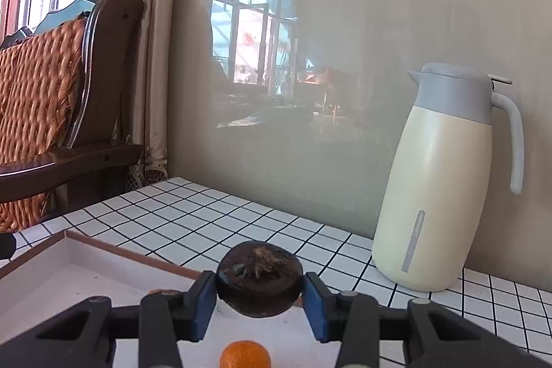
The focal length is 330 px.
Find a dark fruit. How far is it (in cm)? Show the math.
Location: (259, 285)
Edges: (246, 315), (272, 244)
Apparent size = √((272 − 246)² + (315 − 244)²) = 76 px
Physical size ≈ 3.4 cm
Depth = focal length × physical size ÷ apparent size = 330 × 3.4 ÷ 76 = 14.8 cm
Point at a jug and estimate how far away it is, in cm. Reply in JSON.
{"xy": [441, 184], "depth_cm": 33.3}
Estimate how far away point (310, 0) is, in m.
0.49
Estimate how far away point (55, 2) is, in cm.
109.8
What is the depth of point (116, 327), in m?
0.09
